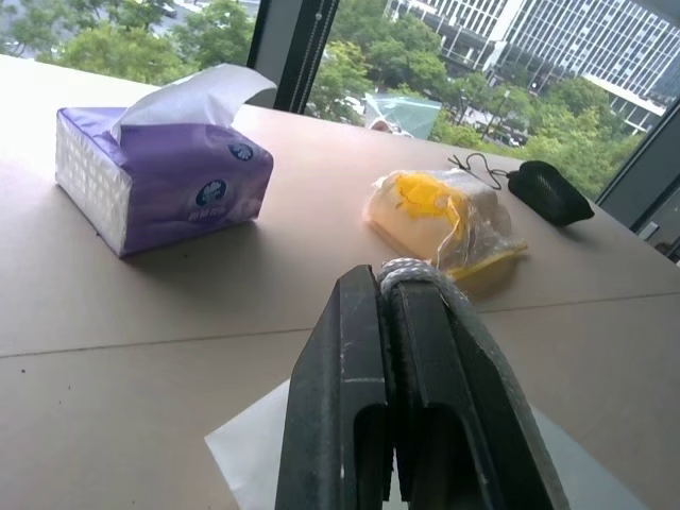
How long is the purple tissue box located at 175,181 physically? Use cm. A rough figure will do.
15 cm
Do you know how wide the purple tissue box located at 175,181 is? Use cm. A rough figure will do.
8 cm
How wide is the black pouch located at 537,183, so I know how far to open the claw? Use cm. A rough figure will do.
6 cm
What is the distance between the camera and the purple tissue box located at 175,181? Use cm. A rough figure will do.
26 cm
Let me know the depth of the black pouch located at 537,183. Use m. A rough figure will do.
0.65 m
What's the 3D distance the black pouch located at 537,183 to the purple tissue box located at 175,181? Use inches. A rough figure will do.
22 in
